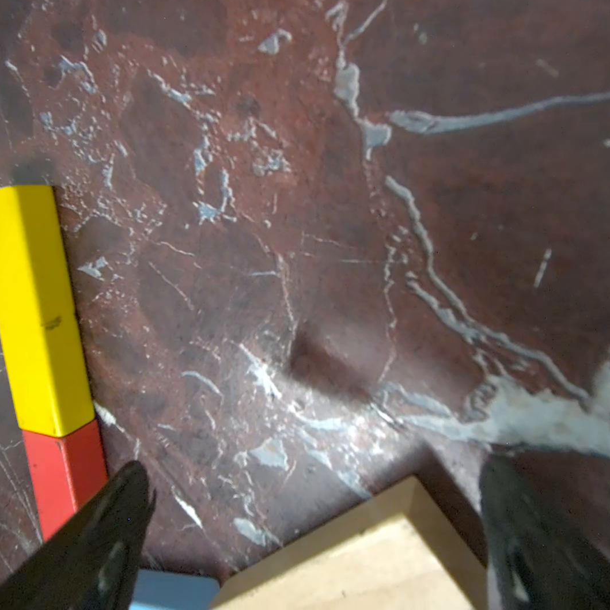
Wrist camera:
Q1. Robot: what's my move to the bar near 367,554 in my own frame, on all axes? Tell me briefly.
A1. Estimate: 14 millimetres right, 20 millimetres down and 5 millimetres back.

